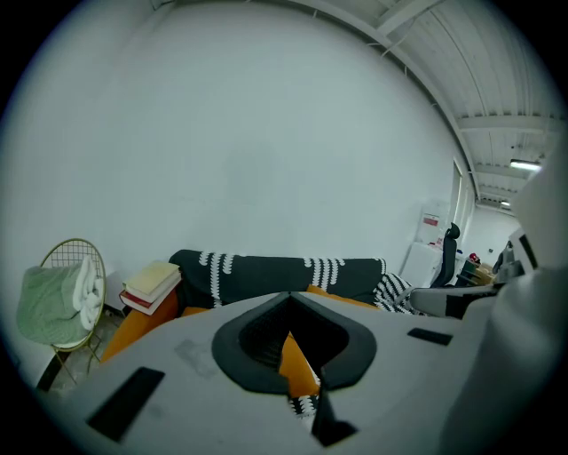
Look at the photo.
[INFO] the surface at (192, 228) depth: 637mm
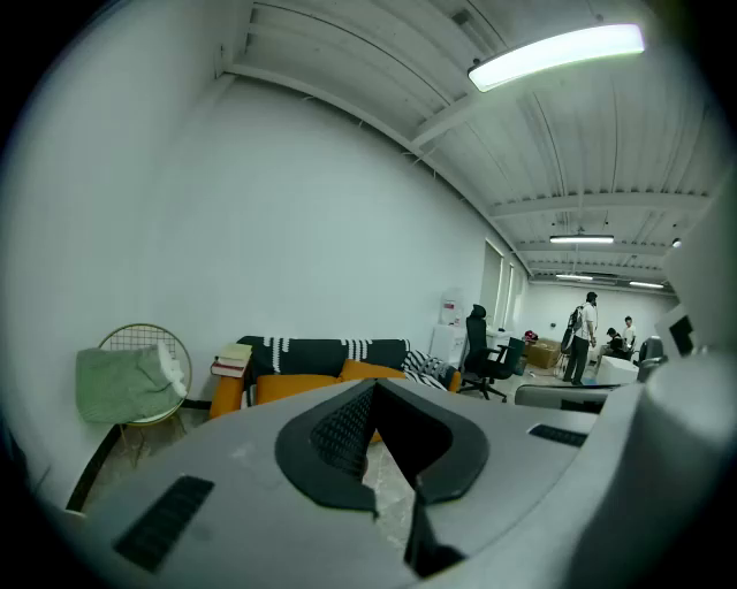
[INFO] the surface at (286, 144) depth: 1045mm
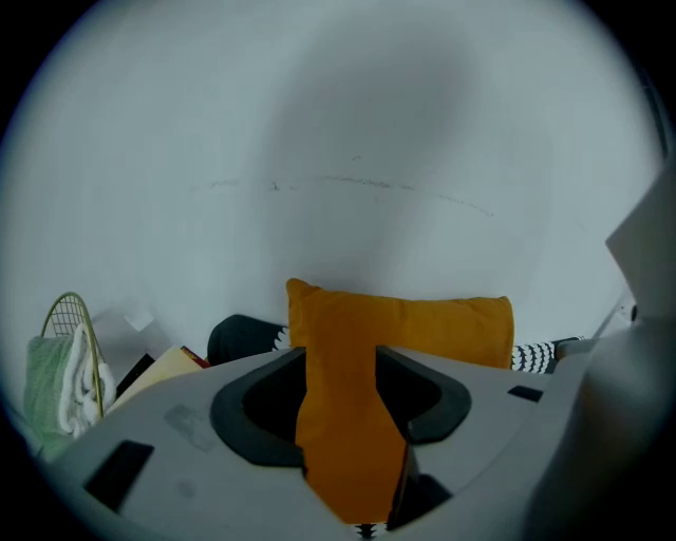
[INFO] the surface at (431, 228) depth: 204mm
